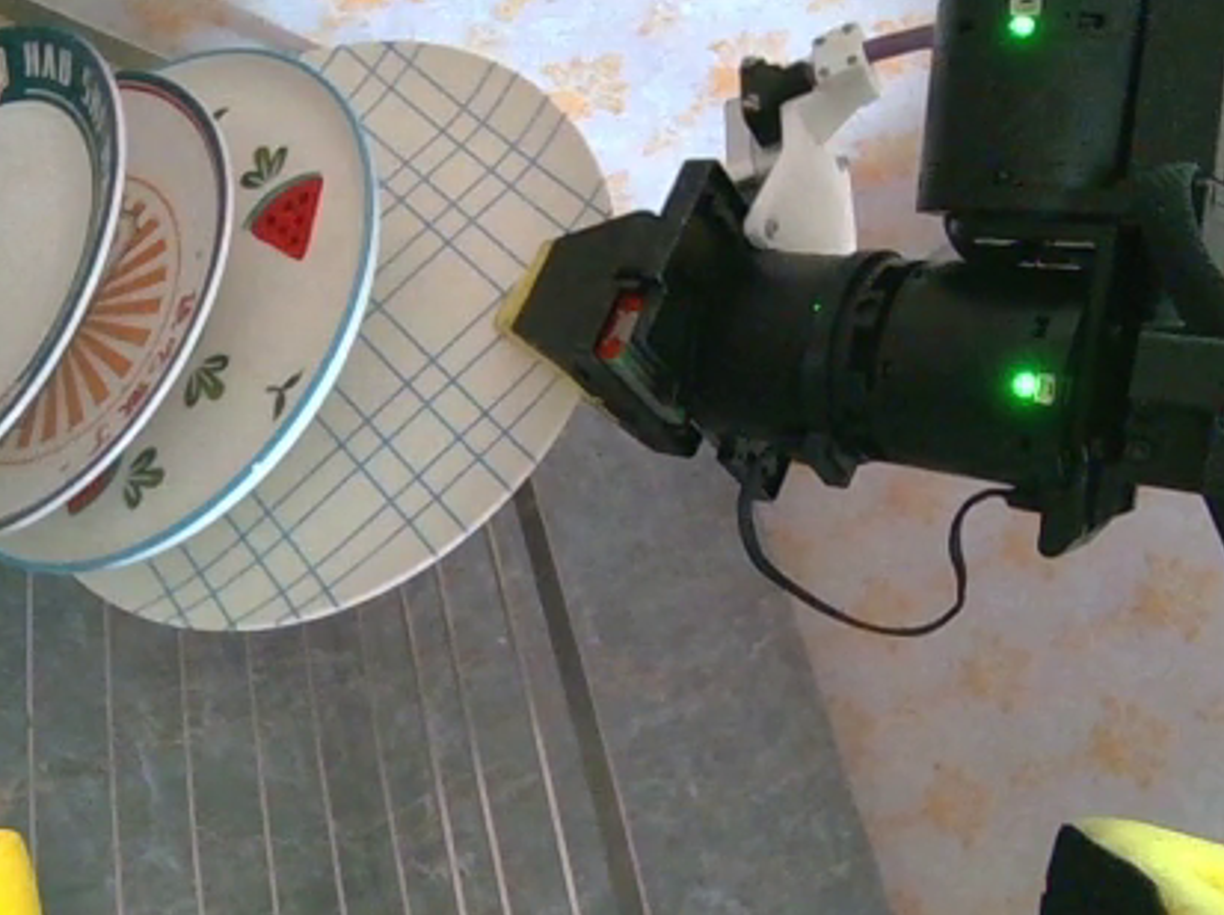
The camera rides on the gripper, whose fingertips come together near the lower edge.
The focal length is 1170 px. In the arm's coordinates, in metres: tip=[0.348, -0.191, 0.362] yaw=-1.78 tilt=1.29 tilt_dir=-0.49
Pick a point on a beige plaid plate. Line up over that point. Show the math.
Beige plaid plate: pixel (448, 380)
Where the gripper would land: below the image
Error right in the image ≈ 0.112 m
Error up in the image ≈ 0.258 m
Image right, in the arm's axes = (cos(yaw), sin(yaw)) = (cos(-1.78), sin(-1.78)) = (-0.208, -0.978)
Image up, in the arm's axes = (-sin(yaw), cos(yaw)) = (0.978, -0.208)
Move = error right * image right + error up * image up = 0.112 * (-0.208, -0.978) + 0.258 * (0.978, -0.208) = (0.229, -0.163) m
New position = tip + move = (0.348, -0.191) + (0.229, -0.163) = (0.577, -0.354) m
Distance to move = sqrt(0.229^2 + (-0.163)^2) = 0.281 m
Lined up before the move (within 0.02 m)? 0.281 >= 0.02, so no
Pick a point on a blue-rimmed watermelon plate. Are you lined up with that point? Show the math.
Blue-rimmed watermelon plate: pixel (265, 350)
Where the gripper would land: below the image
Error right in the image ≈ 0.051 m
Error up in the image ≈ 0.248 m
Image right, in the arm's axes = (cos(yaw), sin(yaw)) = (cos(-1.78), sin(-1.78)) = (-0.208, -0.978)
Image up, in the arm's axes = (-sin(yaw), cos(yaw)) = (0.978, -0.208)
Move = error right * image right + error up * image up = 0.051 * (-0.208, -0.978) + 0.248 * (0.978, -0.208) = (0.232, -0.101) m
New position = tip + move = (0.348, -0.191) + (0.232, -0.101) = (0.580, -0.292) m
Distance to move = sqrt(0.232^2 + (-0.101)^2) = 0.253 m
Lined up (within 0.02 m)? 0.253 >= 0.02, so no
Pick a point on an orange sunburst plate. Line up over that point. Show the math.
Orange sunburst plate: pixel (122, 321)
Where the gripper would land: below the image
Error right in the image ≈ 0.010 m
Error up in the image ≈ 0.251 m
Image right, in the arm's axes = (cos(yaw), sin(yaw)) = (cos(-1.78), sin(-1.78)) = (-0.208, -0.978)
Image up, in the arm's axes = (-sin(yaw), cos(yaw)) = (0.978, -0.208)
Move = error right * image right + error up * image up = 0.010 * (-0.208, -0.978) + 0.251 * (0.978, -0.208) = (0.243, -0.062) m
New position = tip + move = (0.348, -0.191) + (0.243, -0.062) = (0.591, -0.253) m
Distance to move = sqrt(0.243^2 + (-0.062)^2) = 0.251 m
Lined up before the move (within 0.02 m)? 0.251 >= 0.02, so no
